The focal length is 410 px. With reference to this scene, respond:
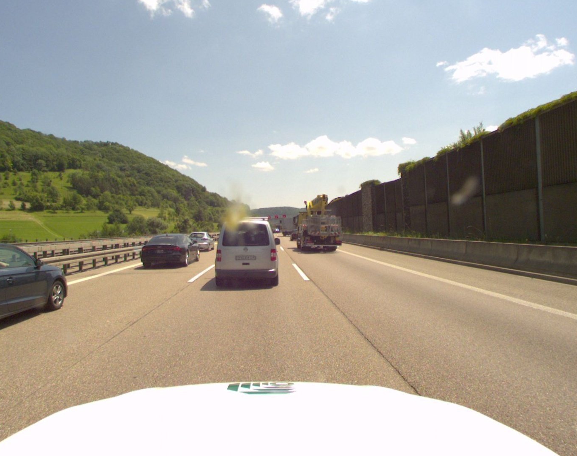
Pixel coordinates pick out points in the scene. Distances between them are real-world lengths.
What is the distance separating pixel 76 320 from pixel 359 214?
1660 inches

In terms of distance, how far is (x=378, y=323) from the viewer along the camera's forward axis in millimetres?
6650

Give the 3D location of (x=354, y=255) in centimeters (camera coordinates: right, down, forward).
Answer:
(349, 153, 2300)

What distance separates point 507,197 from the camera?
18.3 meters

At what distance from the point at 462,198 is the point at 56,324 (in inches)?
818

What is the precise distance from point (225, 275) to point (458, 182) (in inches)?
658

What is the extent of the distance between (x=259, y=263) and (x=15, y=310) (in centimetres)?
550

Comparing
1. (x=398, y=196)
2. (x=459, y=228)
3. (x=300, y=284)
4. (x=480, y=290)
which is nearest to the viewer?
(x=480, y=290)

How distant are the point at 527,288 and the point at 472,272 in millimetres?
3532

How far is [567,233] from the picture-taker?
1496cm

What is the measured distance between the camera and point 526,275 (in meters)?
13.2

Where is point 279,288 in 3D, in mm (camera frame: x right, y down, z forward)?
(-285, 1541, 10577)

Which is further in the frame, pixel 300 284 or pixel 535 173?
pixel 535 173

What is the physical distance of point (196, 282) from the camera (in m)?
11.8

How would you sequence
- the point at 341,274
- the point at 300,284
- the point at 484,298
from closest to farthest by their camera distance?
the point at 484,298 < the point at 300,284 < the point at 341,274

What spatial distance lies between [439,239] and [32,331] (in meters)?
18.2

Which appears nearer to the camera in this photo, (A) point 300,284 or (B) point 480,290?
(B) point 480,290

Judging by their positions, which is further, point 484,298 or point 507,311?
point 484,298

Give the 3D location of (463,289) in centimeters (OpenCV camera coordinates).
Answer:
(412, 147, 1023)

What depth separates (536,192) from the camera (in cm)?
1638

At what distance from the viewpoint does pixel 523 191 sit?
17.1 metres

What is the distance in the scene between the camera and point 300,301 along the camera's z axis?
8.73m

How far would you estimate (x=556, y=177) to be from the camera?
15318mm
